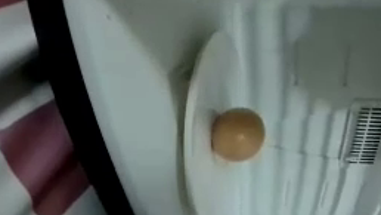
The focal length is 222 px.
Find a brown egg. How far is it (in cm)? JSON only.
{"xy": [238, 132], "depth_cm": 15.1}
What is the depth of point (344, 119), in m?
0.261
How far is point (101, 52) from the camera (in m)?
0.073
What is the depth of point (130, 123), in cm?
9.3
